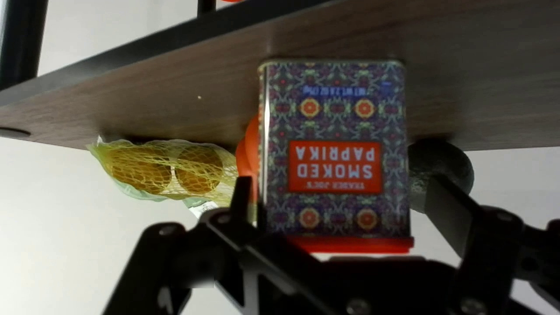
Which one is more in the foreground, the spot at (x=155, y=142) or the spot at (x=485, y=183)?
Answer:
spot at (x=155, y=142)
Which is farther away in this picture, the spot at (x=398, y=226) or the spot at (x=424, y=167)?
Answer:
spot at (x=424, y=167)
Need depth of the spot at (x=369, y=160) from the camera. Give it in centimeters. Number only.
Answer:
12.8
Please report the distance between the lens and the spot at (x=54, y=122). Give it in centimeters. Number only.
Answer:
24.8
